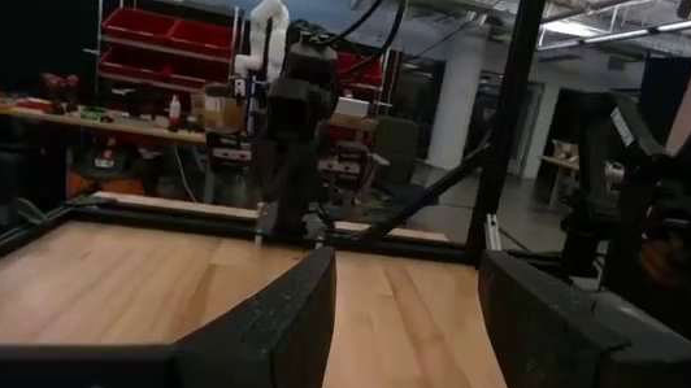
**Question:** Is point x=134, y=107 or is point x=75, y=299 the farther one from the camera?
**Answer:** point x=134, y=107

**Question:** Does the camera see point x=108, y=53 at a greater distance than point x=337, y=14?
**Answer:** no

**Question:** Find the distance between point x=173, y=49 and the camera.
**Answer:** 3.7 m

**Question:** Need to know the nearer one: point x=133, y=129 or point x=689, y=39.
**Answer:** point x=133, y=129

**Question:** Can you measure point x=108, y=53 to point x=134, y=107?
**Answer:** 0.6 m

